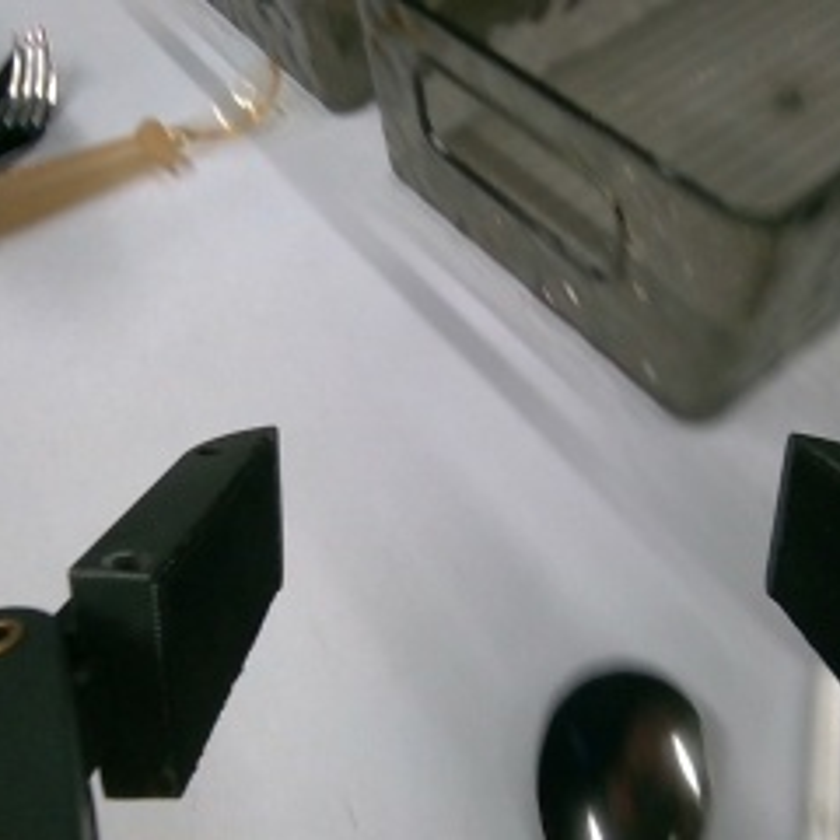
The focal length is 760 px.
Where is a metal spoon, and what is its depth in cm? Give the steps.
Location: (628, 764)
Edge pixels: (540, 754), (701, 754)
Apparent size = 701 - 540 = 161 px
Physical size: about 3.3 cm
Depth = focal length * physical size / apparent size = 760 * 3.3 / 161 = 15.6 cm
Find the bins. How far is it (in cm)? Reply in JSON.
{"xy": [621, 225], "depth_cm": 17.6}
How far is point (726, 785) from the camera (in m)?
0.162
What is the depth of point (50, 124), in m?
0.313
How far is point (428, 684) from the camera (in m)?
0.179
